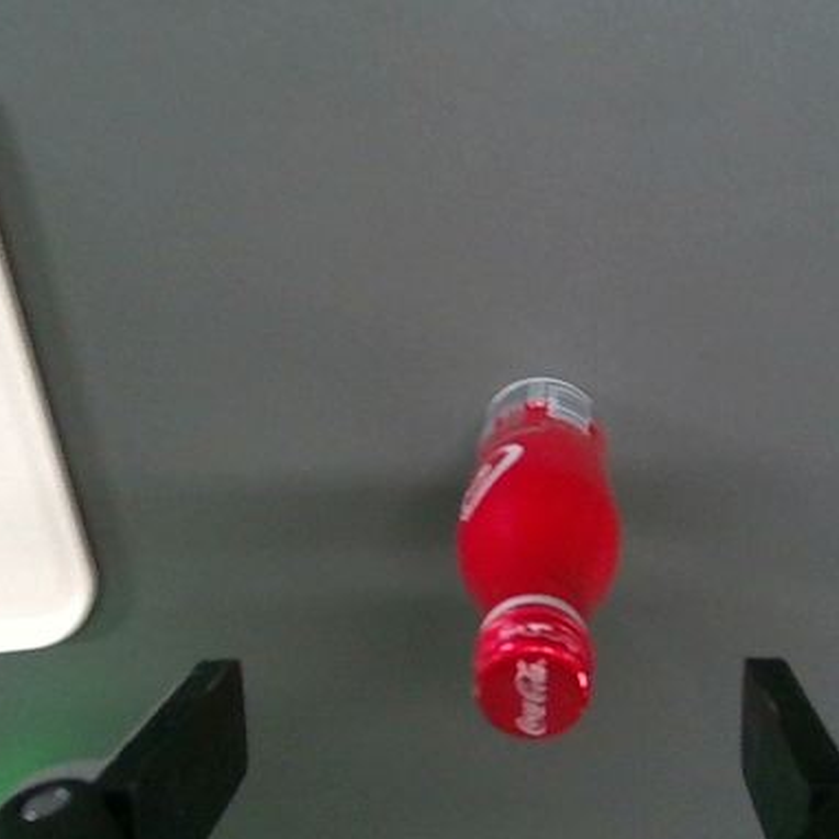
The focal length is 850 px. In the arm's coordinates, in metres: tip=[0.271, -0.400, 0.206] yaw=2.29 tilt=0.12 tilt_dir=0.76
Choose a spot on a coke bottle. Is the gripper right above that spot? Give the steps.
Coke bottle: at (539, 523)
Spot straight below the gripper: (505, 464)
Error right in the picture ≈ 0.010 m
Error up in the picture ≈ -0.008 m
Picture right, in the arm's axes = (cos(yaw), sin(yaw)) = (cos(2.29), sin(2.29)) = (-0.659, 0.752)
Picture up, in the arm's axes = (-sin(yaw), cos(yaw)) = (-0.752, -0.659)
Move = error right × picture right + error up × picture up = 0.010 × (-0.659, 0.752) + (-0.008) × (-0.752, -0.659) = (-0.001, 0.013) m
Goal = tip + move = (0.271, -0.400) + (-0.001, 0.013) = (0.270, -0.387) m
Distance to move = √((-0.001)² + 0.013²) = 0.013 m
Lined up (within 0.02 m)? 0.013 < 0.02, so yes
